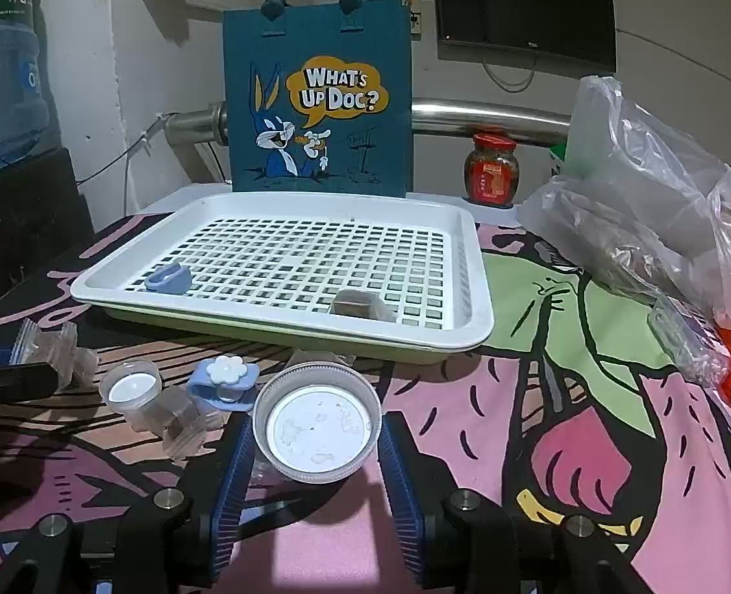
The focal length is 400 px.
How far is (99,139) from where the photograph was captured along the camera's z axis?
518 millimetres

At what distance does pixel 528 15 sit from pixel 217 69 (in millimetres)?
1225

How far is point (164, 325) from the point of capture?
26.5cm

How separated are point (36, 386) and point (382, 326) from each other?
0.622 ft

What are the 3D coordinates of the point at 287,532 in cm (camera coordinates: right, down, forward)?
(-3.1, 10.0, 14.6)

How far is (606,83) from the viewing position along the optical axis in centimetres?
29.6

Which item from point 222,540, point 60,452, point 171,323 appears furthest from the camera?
point 171,323

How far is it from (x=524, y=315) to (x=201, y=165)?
71.4 centimetres

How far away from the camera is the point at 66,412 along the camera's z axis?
0.191 m

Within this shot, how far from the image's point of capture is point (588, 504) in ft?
0.508

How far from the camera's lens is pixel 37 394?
146mm

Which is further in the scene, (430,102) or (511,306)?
(430,102)

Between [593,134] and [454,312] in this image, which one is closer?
[454,312]

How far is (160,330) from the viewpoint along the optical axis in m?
0.272

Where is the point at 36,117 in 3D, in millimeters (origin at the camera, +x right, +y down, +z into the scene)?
(-475, -283, 399)

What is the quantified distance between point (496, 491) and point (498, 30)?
5.358 feet

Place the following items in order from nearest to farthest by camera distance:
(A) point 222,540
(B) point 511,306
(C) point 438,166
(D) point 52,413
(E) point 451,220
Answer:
(A) point 222,540, (D) point 52,413, (B) point 511,306, (E) point 451,220, (C) point 438,166

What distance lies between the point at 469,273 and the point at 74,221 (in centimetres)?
61.9

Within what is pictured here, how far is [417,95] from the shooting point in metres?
1.498

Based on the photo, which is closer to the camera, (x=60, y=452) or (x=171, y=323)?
(x=60, y=452)

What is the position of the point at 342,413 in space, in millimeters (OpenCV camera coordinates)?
(-7, 39, 129)

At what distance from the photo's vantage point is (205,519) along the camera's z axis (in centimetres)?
6.5

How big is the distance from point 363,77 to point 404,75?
5.6cm
